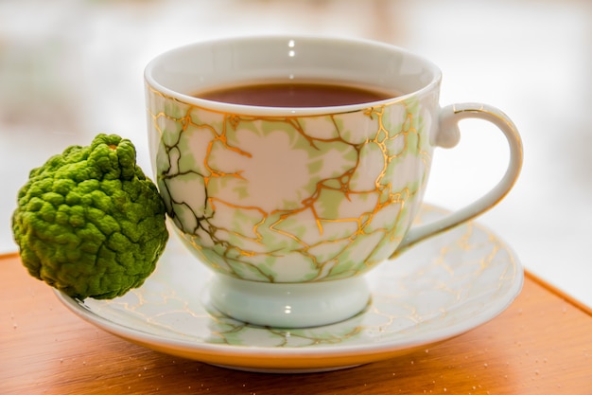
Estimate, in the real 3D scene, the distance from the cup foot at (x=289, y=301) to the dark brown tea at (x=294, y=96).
7.5 centimetres.
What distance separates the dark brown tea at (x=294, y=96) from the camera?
43.0 centimetres.
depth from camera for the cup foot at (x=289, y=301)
39.9 centimetres.
